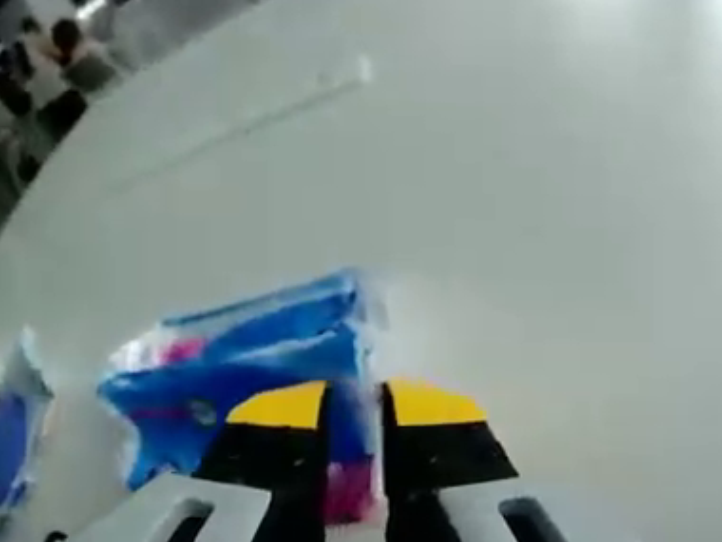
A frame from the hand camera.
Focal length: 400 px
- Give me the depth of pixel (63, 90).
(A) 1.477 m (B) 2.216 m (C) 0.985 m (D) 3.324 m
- (B)
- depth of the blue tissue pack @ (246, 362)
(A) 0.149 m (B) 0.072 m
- (A)
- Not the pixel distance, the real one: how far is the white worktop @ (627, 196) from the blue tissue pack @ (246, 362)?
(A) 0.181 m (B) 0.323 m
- (A)
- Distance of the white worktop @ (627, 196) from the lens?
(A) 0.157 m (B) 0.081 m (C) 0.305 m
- (A)
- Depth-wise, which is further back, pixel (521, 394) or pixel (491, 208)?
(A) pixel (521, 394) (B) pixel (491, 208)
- (B)
